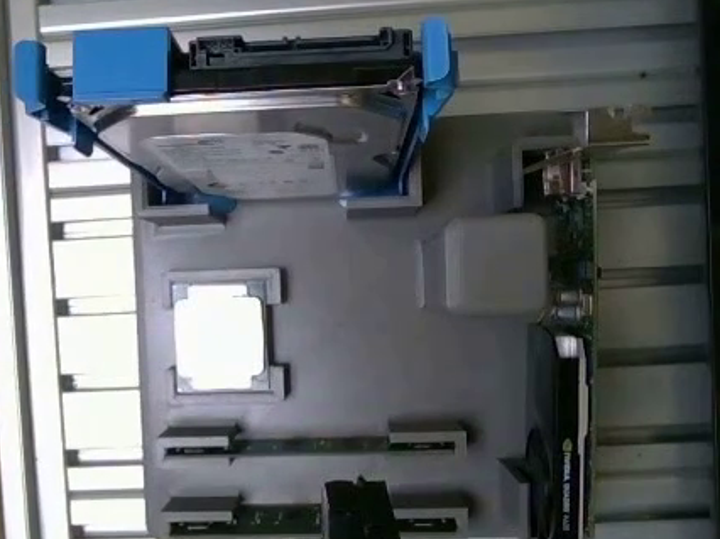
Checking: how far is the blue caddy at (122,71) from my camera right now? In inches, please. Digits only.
6.9
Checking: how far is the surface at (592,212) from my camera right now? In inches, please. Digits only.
9.9
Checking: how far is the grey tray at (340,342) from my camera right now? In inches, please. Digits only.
12.8
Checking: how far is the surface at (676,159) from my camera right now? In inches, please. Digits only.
13.4
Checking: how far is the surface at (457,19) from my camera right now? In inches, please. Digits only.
13.4
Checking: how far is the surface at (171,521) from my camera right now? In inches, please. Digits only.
11.8
